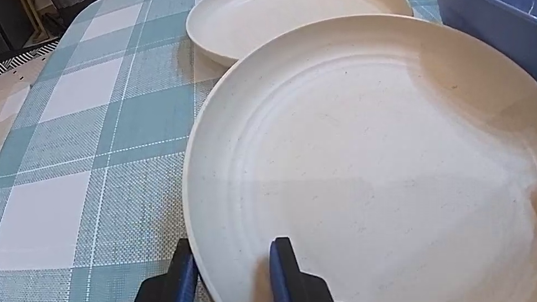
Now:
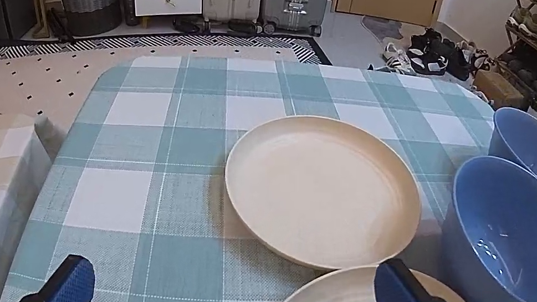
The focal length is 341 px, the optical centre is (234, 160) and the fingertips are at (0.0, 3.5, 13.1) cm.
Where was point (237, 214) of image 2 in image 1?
[202, 52]
